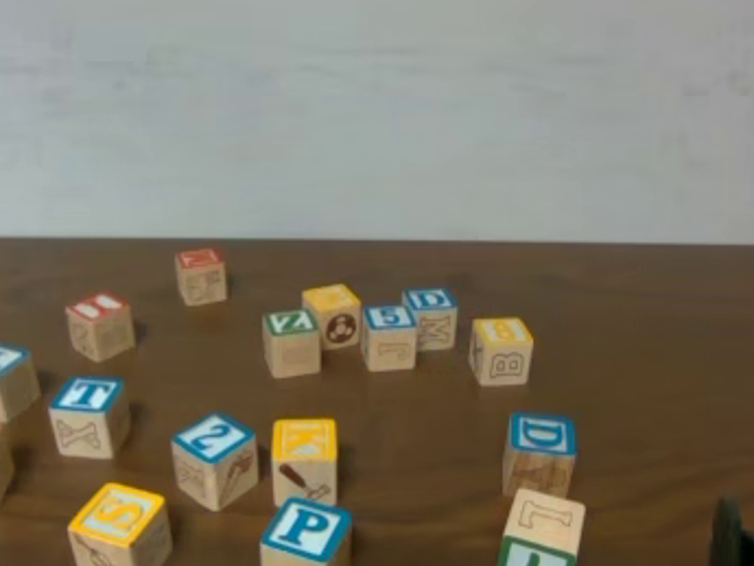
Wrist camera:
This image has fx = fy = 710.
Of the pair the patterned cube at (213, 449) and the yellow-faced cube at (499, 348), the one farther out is the yellow-faced cube.
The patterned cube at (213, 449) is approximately 43 millimeters in width.
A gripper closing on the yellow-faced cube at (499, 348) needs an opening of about 37 millimeters.
